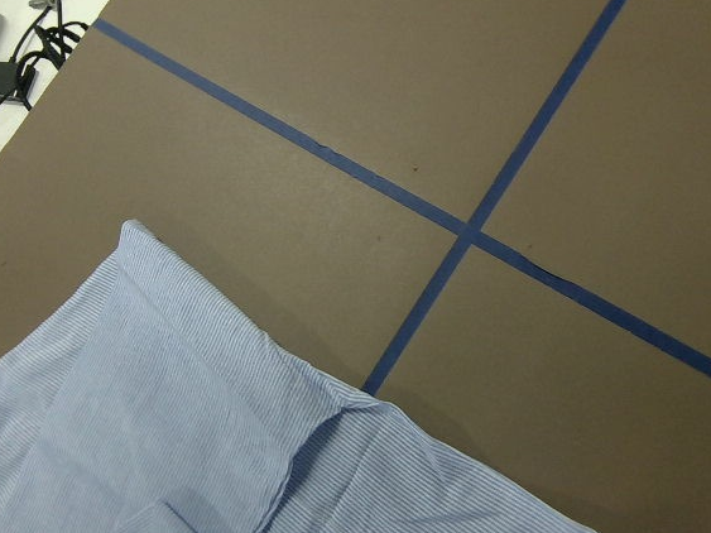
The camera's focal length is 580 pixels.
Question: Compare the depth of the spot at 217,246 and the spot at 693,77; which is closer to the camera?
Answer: The spot at 693,77

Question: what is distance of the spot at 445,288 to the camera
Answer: 14.8 in

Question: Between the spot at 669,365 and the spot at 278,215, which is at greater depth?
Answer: The spot at 278,215

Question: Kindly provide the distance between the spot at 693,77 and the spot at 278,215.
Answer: 11.4 in

